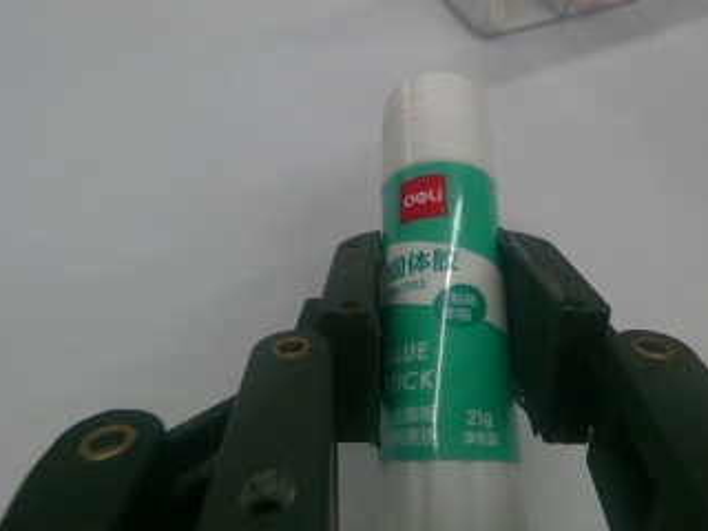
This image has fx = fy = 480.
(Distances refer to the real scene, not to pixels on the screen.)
[request] Pixel [9, 319] from pixel [321, 167], distance?
[reply] around 10.1 centimetres
[request] How far away does pixel [9, 319] sit from the point where this was shot?
[reply] around 13.9 centimetres
[request] How far off is pixel [321, 167] from whoever took this picture?
[reply] around 16.7 centimetres
